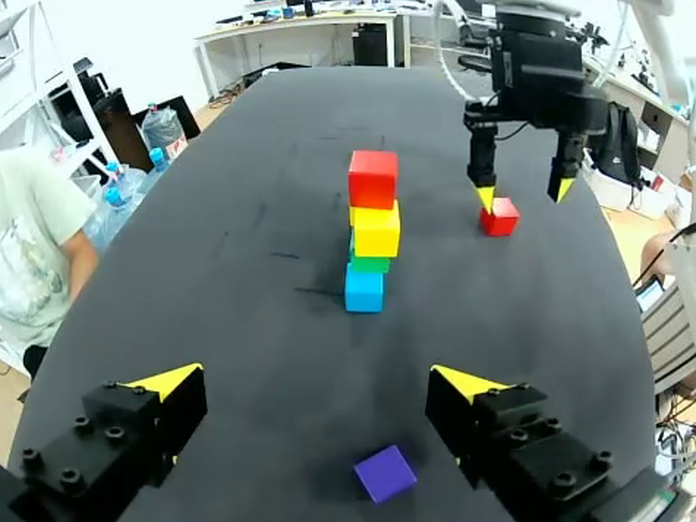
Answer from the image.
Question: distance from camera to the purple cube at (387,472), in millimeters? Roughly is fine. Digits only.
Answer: 160

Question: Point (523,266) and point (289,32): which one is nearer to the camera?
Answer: point (523,266)

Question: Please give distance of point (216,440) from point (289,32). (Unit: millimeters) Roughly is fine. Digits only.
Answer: 3352

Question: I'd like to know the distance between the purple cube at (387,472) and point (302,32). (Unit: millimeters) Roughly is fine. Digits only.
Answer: 3332

